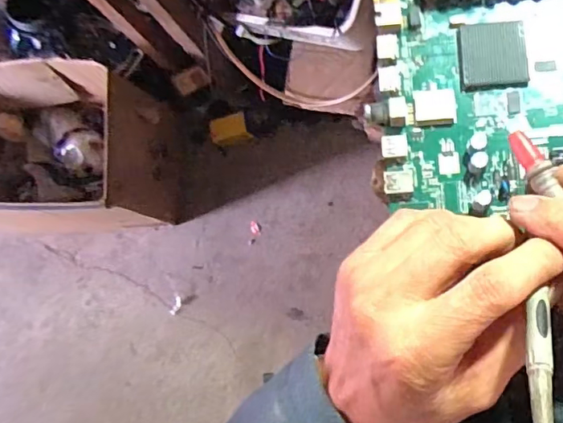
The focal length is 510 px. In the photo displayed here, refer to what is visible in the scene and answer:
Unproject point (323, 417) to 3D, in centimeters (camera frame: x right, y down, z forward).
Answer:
(2.2, 10.3, 25.4)

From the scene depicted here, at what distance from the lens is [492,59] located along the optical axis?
11.53 inches

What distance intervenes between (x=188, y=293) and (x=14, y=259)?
409 mm

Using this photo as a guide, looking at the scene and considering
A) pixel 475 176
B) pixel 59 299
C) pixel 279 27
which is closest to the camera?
pixel 475 176

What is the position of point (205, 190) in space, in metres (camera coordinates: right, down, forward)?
(-0.156, -0.043, 1.147)

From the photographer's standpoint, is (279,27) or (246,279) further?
(246,279)

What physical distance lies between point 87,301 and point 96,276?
0.055m

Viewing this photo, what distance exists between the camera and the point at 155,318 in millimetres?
1111

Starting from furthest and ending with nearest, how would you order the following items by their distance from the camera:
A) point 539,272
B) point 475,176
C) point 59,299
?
point 59,299
point 475,176
point 539,272

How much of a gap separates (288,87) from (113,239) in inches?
20.04

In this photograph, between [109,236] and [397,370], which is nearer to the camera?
[397,370]

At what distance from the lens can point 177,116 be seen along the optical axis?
1.153m

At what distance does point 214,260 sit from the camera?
1108 mm

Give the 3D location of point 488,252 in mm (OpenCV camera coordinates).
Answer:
(89, 18, 209)

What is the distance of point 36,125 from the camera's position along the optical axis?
1.127 m

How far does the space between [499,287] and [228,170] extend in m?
0.985

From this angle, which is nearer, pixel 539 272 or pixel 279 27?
pixel 539 272

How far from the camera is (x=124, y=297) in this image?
1.141 metres

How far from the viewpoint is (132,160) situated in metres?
1.053

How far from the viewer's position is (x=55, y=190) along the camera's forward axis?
3.663 feet

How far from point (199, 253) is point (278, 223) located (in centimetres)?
17.4

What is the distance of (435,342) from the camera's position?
0.193 meters

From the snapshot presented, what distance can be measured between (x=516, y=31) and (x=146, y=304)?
97.7 centimetres
